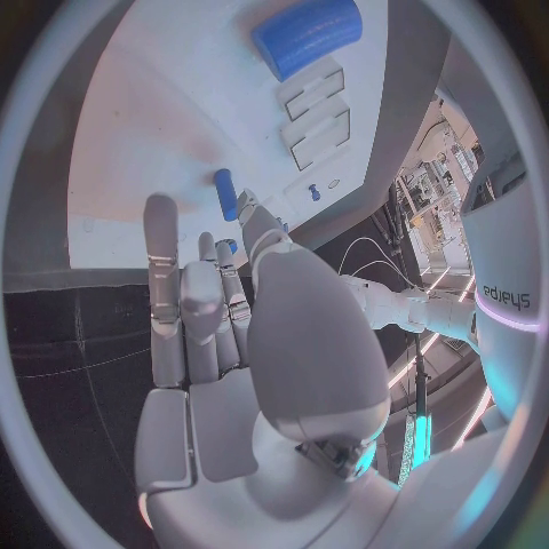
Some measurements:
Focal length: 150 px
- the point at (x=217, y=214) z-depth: 19.6 cm
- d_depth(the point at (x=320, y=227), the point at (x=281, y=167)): 28.0 cm
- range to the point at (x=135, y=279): 22.9 cm
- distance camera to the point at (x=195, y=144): 10.1 cm
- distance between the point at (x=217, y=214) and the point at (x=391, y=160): 36.7 cm
